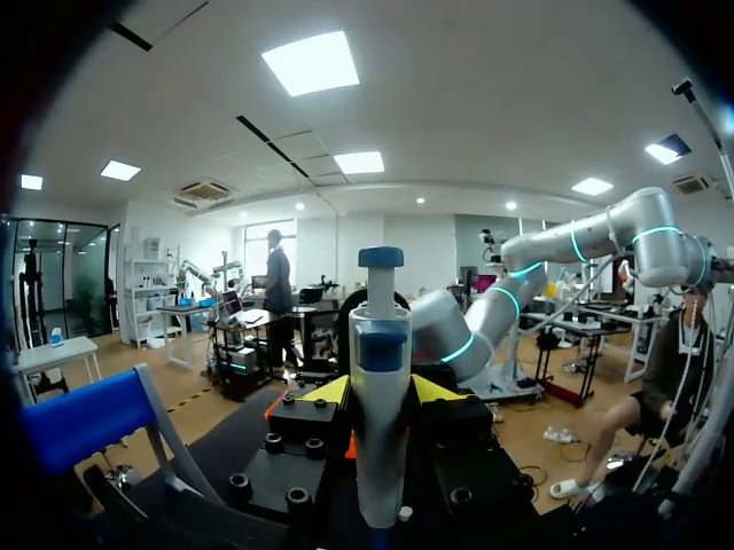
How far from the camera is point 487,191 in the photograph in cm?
357.6

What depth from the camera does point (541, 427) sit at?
4.334 feet

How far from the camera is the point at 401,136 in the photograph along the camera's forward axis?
2275 millimetres

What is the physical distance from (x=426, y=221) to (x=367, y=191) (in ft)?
5.795

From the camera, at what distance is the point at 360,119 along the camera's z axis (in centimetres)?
193.5

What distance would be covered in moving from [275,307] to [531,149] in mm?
3471

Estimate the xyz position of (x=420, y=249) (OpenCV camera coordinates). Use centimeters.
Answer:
(90.1, -80.5, 511.7)

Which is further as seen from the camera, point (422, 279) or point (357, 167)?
point (422, 279)

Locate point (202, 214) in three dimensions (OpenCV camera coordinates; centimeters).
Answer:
(-366.8, -150.6, 394.9)

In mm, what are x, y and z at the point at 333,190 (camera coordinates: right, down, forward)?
(-731, -1563, 3696)

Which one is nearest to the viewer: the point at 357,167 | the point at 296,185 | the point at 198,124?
the point at 198,124

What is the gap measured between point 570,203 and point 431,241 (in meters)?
3.125

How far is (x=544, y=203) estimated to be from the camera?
3694 mm

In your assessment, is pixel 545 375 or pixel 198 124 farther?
pixel 545 375

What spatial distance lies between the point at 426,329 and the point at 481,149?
2.911 metres

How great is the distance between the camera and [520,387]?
1872mm

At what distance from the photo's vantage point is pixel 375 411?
9.6 centimetres

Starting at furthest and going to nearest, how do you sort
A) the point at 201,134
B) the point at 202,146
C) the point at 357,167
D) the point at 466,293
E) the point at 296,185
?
the point at 466,293
the point at 296,185
the point at 357,167
the point at 202,146
the point at 201,134

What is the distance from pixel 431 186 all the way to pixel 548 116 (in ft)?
7.355

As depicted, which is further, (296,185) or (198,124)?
(296,185)

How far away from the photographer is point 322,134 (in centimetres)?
215.8

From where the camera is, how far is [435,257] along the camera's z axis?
5125 mm

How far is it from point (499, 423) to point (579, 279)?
442.1cm
